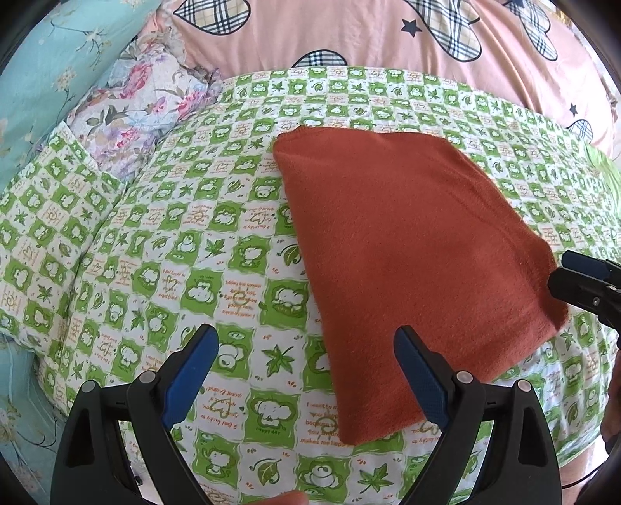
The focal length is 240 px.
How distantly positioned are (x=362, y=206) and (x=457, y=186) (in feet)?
0.380

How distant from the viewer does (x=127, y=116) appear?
308 millimetres

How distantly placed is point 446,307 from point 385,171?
0.151 m

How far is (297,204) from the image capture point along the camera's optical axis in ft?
0.705

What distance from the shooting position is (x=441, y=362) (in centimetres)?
7.6

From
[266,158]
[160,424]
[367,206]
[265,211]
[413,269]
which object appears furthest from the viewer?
[266,158]

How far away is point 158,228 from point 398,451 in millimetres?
344

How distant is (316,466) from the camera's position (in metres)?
0.125

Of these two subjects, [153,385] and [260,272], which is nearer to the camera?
[153,385]

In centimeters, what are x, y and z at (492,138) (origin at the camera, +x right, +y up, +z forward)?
(35.7, 23.5, 30.8)

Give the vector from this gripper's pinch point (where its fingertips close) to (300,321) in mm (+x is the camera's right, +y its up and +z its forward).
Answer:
(-4, -14, 64)

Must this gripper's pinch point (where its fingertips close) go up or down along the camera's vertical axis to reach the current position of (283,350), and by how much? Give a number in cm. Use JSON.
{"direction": "down", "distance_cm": 3.6}

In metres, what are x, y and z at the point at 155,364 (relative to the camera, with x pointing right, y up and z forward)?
(-0.139, -0.095, 0.176)

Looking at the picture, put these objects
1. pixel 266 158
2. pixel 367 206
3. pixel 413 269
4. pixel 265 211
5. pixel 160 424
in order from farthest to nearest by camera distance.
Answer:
pixel 266 158, pixel 265 211, pixel 367 206, pixel 413 269, pixel 160 424

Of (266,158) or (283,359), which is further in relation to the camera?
(266,158)

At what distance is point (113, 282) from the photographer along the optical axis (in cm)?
22.7

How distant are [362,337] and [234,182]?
248 mm

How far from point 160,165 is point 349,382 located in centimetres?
44.3

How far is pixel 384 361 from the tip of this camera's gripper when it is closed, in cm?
5.7

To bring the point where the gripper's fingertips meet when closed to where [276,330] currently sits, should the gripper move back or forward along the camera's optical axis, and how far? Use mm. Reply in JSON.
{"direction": "forward", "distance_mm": 61}

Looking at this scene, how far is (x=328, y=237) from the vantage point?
0.609 ft

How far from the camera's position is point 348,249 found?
0.583 ft

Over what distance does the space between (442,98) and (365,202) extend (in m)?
0.397

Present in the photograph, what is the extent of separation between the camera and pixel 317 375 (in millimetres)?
168

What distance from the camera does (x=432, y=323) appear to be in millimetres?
143

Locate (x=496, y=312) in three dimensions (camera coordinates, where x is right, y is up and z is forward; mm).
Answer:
(150, -39, 141)

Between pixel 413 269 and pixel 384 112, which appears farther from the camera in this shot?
pixel 384 112
